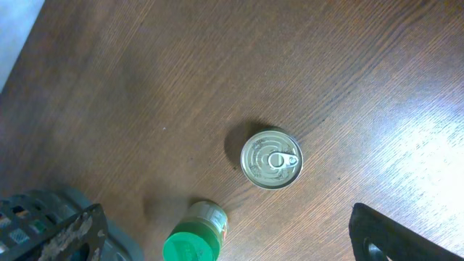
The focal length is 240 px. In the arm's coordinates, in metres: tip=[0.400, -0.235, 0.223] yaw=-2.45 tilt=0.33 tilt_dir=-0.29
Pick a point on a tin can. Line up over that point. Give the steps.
Tin can: at (271, 159)
Spot straight below the gripper: (261, 133)
Error right in the image ≈ 0.013 m
Error up in the image ≈ -0.031 m
Image right, in the arm's axes = (cos(yaw), sin(yaw)) = (cos(-2.45), sin(-2.45)) = (-0.770, -0.638)
Image up, in the arm's axes = (-sin(yaw), cos(yaw)) = (0.638, -0.770)
Move = error right · image right + error up · image up = 0.013 · (-0.770, -0.638) + (-0.031) · (0.638, -0.770) = (-0.030, 0.016) m
Goal = tip + move = (0.400, -0.235) + (-0.030, 0.016) = (0.370, -0.219) m
Length of the move = √((-0.030)² + 0.016²) = 0.034 m
Lined up before the move (within 0.02 m)? 0.034 ≥ 0.02, so no
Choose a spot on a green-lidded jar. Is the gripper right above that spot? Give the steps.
Green-lidded jar: at (193, 242)
Spot straight below the gripper: (261, 133)
Error right in the image ≈ -0.071 m
Error up in the image ≈ -0.124 m
Image right, in the arm's axes = (cos(yaw), sin(yaw)) = (cos(-2.45), sin(-2.45)) = (-0.770, -0.638)
Image up, in the arm's axes = (-sin(yaw), cos(yaw)) = (0.638, -0.770)
Move = error right · image right + error up · image up = -0.071 · (-0.770, -0.638) + (-0.124) · (0.638, -0.770) = (-0.024, 0.141) m
Goal = tip + move = (0.400, -0.235) + (-0.024, 0.141) = (0.376, -0.094) m
Length of the move = √((-0.024)² + 0.141²) = 0.143 m
Lined up (within 0.02 m)? 0.143 ≥ 0.02, so no
